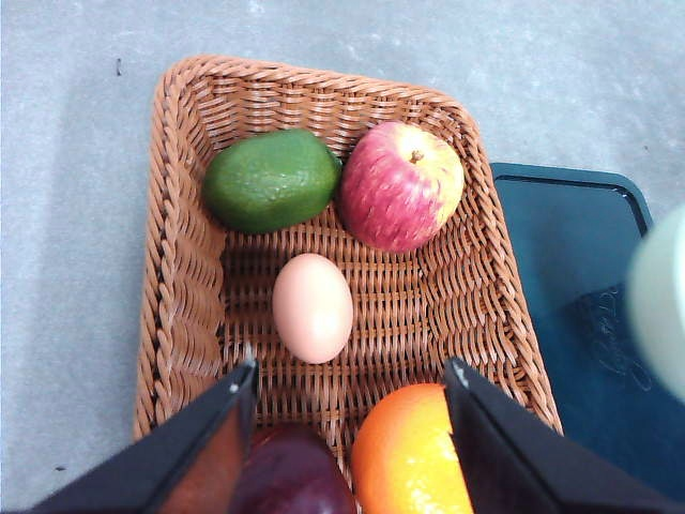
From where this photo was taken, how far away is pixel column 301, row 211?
That's 27.8 centimetres.

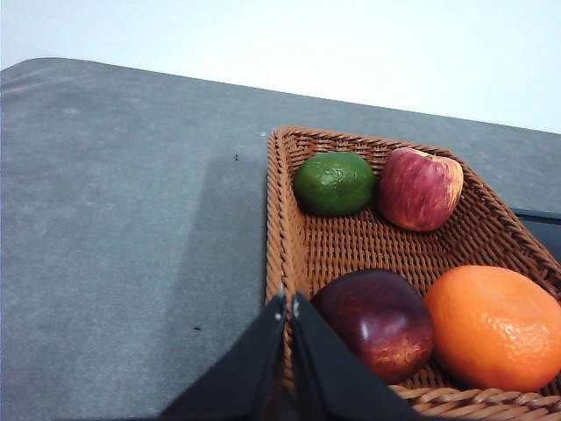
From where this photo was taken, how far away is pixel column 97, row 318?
That's 25.0 centimetres.

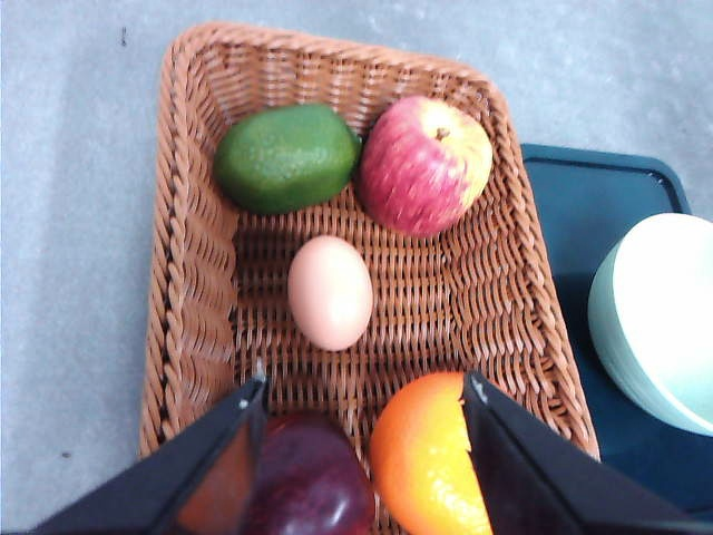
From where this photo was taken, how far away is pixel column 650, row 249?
That's 33.8 centimetres.

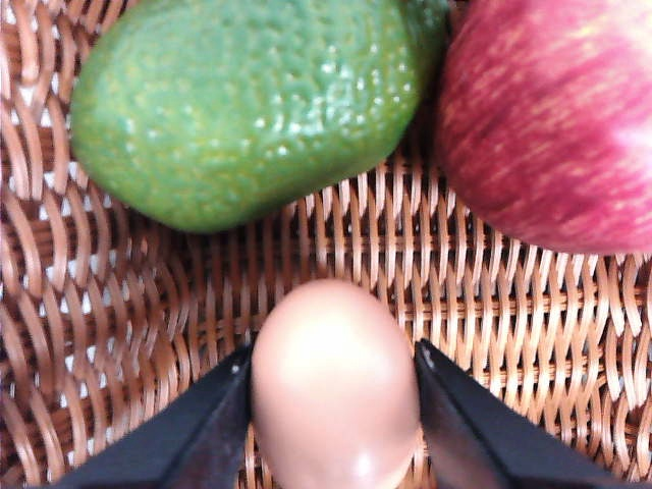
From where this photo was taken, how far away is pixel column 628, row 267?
That's 13.7 centimetres.

